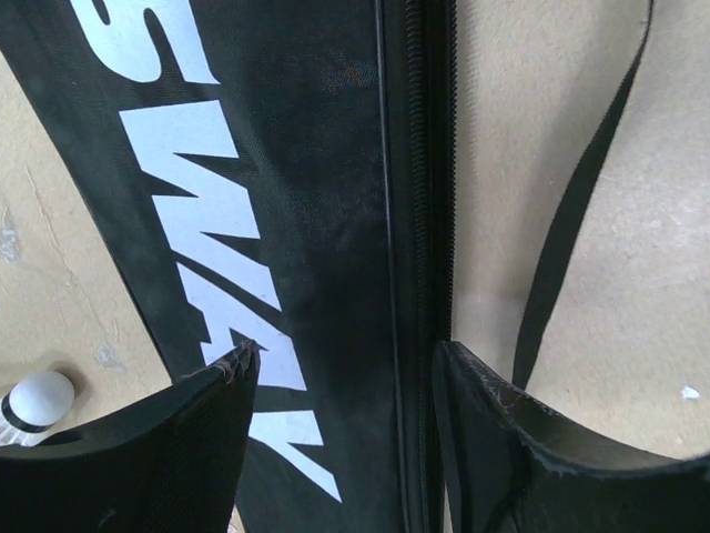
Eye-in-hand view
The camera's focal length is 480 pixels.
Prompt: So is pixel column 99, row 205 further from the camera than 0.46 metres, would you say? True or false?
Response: false

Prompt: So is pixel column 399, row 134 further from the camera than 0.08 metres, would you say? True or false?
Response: true

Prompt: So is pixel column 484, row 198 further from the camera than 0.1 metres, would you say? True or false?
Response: true

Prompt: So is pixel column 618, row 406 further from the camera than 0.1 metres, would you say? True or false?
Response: true

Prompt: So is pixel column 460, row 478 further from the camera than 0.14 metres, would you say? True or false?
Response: false

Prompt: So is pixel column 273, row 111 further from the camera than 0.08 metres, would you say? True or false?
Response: true

